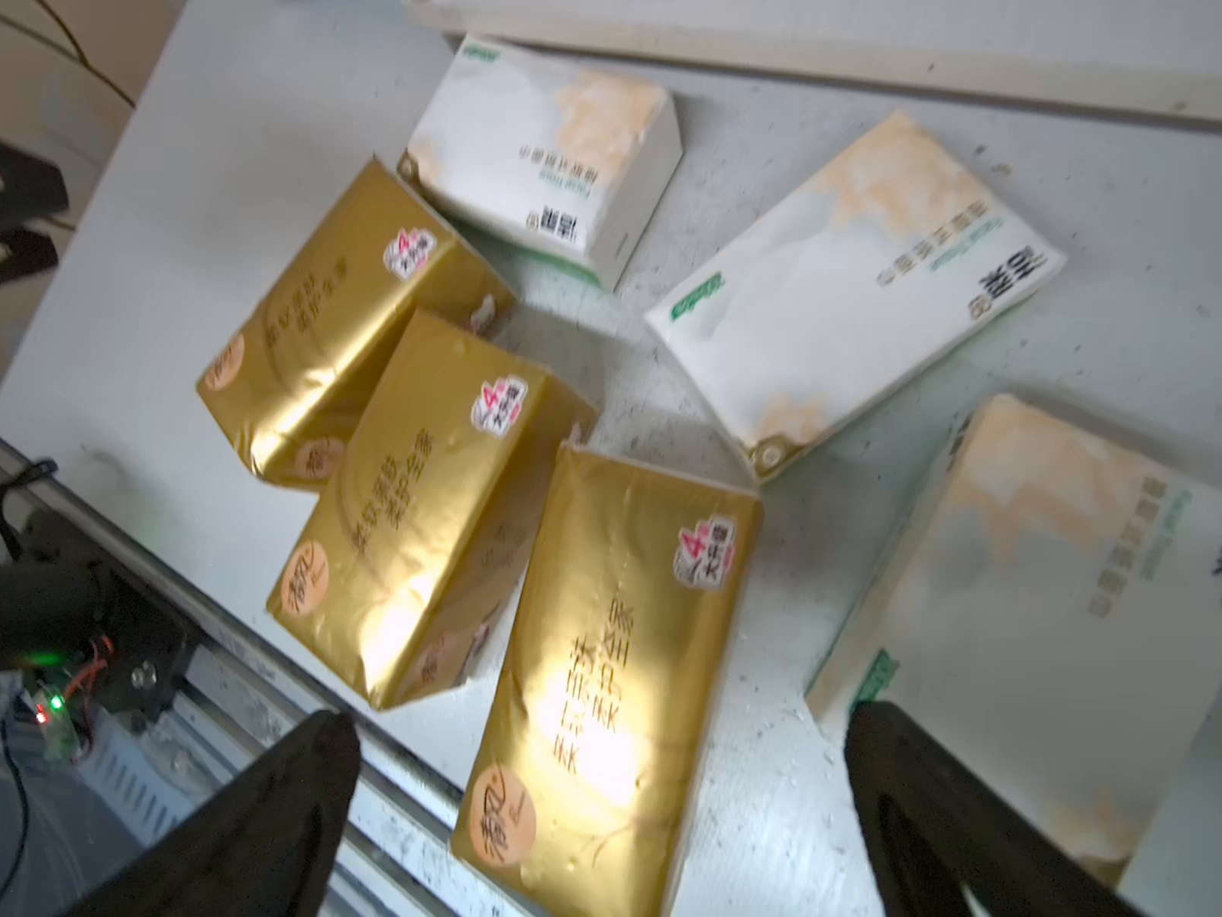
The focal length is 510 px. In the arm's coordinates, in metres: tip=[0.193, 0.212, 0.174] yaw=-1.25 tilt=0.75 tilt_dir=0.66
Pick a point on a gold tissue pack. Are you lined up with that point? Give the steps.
Gold tissue pack: pixel (576, 797)
Where the gripper would land, going straight down: (671, 665)
Offset right in the picture ≈ -0.036 m
Offset up in the picture ≈ -0.044 m
Picture right, in the arm's axes = (cos(yaw), sin(yaw)) = (cos(-1.25), sin(-1.25)) = (0.315, -0.949)
Picture up, in the arm's axes = (-sin(yaw), cos(yaw)) = (0.949, 0.315)
Move = offset right * picture right + offset up * picture up = -0.036 * (0.315, -0.949) + (-0.044) * (0.949, 0.315) = (-0.053, 0.020) m
New position = tip + move = (0.193, 0.212) + (-0.053, 0.020) = (0.140, 0.232) m
Length of the move = sqrt((-0.053)^2 + 0.020^2) = 0.057 m
Lined up (within 0.02 m)? 0.057 >= 0.02, so no
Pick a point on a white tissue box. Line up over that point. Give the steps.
White tissue box: pixel (545, 144)
Where the gripper would land, going straight down: (671, 665)
Offset right in the picture ≈ -0.061 m
Offset up in the picture ≈ 0.232 m
Picture right, in the arm's axes = (cos(yaw), sin(yaw)) = (cos(-1.25), sin(-1.25)) = (0.315, -0.949)
Picture up, in the arm's axes = (-sin(yaw), cos(yaw)) = (0.949, 0.315)
Move = offset right * picture right + offset up * picture up = -0.061 * (0.315, -0.949) + 0.232 * (0.949, 0.315) = (0.201, 0.131) m
New position = tip + move = (0.193, 0.212) + (0.201, 0.131) = (0.394, 0.343) m
Length of the move = sqrt(0.201^2 + 0.131^2) = 0.240 m
Lined up already (within 0.02 m)? 0.240 >= 0.02, so no
